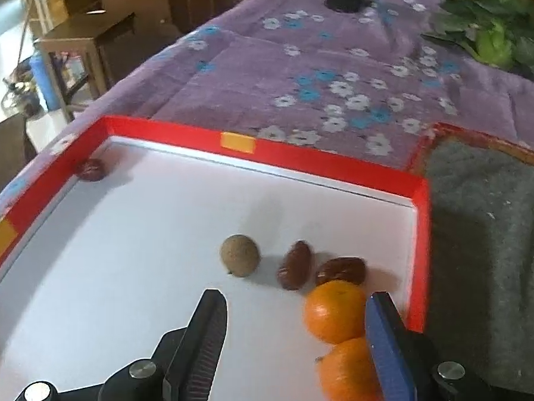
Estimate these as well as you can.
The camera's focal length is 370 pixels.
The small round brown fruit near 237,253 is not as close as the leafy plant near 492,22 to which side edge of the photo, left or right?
right
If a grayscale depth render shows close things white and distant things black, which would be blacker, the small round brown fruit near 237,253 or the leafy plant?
the leafy plant
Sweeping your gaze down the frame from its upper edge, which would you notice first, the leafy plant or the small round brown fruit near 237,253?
the leafy plant
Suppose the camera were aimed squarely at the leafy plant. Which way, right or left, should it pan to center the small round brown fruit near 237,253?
left
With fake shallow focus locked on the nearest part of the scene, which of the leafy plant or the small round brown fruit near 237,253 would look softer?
the leafy plant
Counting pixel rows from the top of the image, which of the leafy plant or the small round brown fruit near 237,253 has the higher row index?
the small round brown fruit
